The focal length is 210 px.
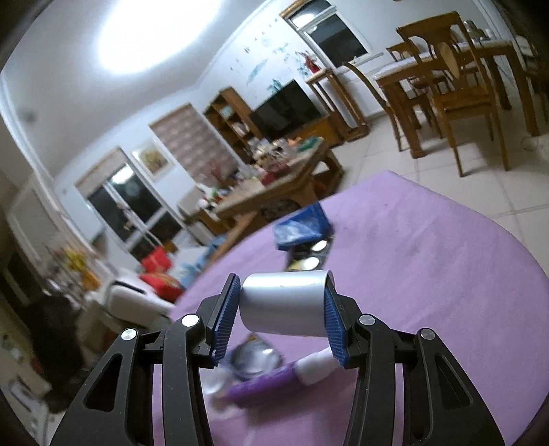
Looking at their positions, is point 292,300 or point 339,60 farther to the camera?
point 339,60

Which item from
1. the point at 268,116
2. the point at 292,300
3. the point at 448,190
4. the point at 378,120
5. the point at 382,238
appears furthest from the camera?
the point at 268,116

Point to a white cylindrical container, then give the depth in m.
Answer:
(282,303), 0.109 m

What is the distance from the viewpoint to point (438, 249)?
14.1cm

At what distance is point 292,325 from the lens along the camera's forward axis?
4.22 inches

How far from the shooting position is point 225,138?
14.269 ft

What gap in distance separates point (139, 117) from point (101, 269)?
3.215 meters

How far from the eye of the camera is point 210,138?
4.165 m

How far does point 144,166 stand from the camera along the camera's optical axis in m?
3.262

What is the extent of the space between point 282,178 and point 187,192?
102.14 inches

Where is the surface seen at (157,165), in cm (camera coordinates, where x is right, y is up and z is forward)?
(-221.0, 119.6, 342.3)

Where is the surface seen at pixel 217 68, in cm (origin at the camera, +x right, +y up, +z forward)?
(-122.4, 337.0, 337.7)

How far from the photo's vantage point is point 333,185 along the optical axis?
2.019 m

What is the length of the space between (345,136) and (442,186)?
218.4 cm

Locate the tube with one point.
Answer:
(271, 380)

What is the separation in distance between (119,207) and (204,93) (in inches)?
123.28

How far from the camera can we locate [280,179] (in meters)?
1.808

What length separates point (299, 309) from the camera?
106 millimetres

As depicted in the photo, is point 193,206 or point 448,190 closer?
point 448,190
